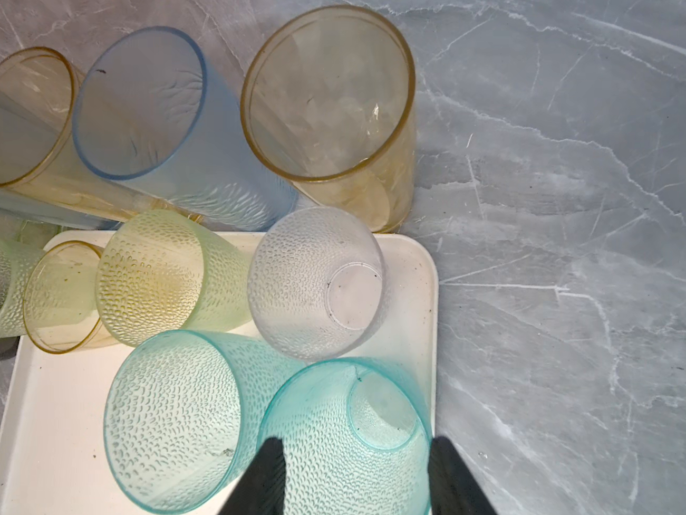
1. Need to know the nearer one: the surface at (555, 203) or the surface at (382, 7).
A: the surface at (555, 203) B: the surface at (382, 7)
A: the surface at (555, 203)
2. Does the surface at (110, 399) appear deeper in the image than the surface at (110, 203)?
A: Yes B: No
B: No
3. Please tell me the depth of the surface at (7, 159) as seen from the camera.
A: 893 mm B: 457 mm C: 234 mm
C: 234 mm
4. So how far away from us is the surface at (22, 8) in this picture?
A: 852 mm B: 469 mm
B: 469 mm
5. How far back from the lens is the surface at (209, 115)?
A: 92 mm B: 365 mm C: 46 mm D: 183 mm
D: 183 mm
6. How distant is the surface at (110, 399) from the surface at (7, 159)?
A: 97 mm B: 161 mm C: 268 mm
B: 161 mm
